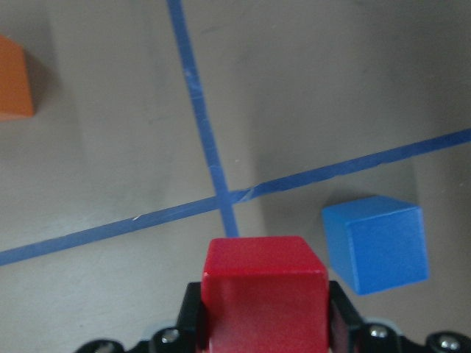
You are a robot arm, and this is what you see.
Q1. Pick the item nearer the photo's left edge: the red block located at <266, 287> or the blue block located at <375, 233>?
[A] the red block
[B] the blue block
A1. [A] the red block

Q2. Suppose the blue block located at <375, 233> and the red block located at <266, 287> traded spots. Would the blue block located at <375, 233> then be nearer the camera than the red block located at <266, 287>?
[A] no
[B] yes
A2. [B] yes

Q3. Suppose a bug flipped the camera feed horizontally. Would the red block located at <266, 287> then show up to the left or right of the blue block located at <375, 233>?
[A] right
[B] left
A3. [A] right

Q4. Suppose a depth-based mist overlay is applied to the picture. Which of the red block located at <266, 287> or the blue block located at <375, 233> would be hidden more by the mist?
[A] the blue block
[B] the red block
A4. [A] the blue block

